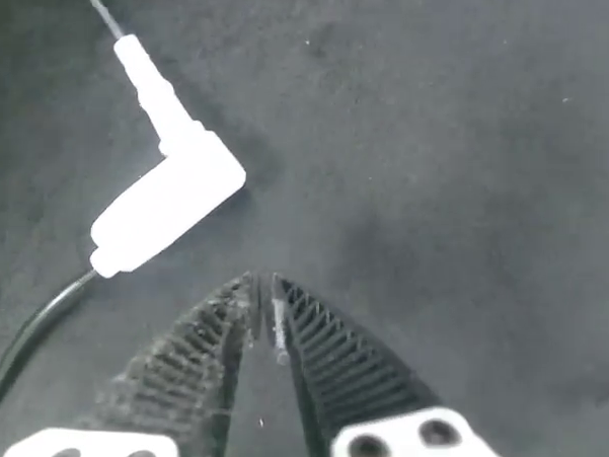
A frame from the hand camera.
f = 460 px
Distance to the point at [407, 217] exceeds distance to the point at [150, 136] by how much? Reply in plain English.
Something like 1.0 inches.

hey which is further back, the white L-shaped plug at [166, 209] or the point at [460, 87]
Reply in plain English.
The point at [460, 87].

Tell me the distance between the white L-shaped plug at [166, 209] and the point at [41, 31]. Reply in plain English.
Approximately 2.9 inches.

